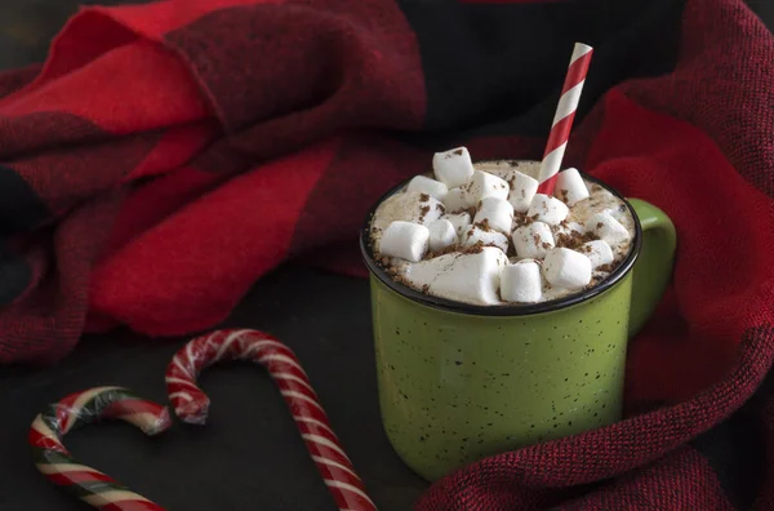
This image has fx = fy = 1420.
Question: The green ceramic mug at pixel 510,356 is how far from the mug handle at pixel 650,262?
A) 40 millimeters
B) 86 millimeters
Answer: B

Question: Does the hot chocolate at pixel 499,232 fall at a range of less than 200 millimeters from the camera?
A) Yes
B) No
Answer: B

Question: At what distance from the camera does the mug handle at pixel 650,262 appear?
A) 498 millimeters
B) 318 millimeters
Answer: A

